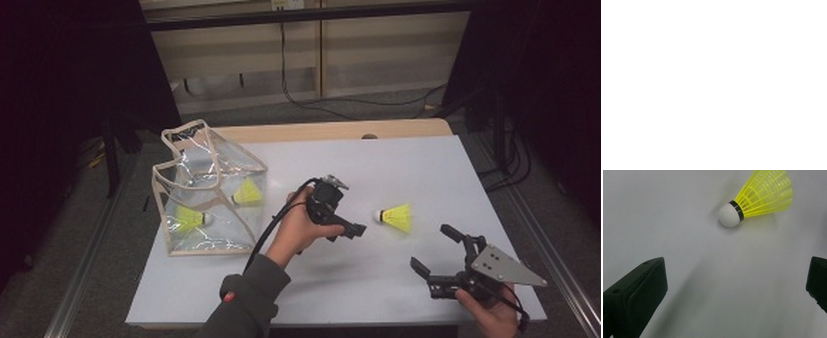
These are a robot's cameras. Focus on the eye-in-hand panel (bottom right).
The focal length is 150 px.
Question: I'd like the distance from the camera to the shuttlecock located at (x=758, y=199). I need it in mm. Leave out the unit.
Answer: 166

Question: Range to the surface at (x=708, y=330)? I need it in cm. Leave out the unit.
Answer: 13.8

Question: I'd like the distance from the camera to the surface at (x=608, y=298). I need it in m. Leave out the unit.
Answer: 0.059

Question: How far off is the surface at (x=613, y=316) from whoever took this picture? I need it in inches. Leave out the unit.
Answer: 2.4

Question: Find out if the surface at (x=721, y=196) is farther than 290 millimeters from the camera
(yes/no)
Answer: no

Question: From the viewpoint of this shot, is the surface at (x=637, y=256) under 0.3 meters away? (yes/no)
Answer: yes

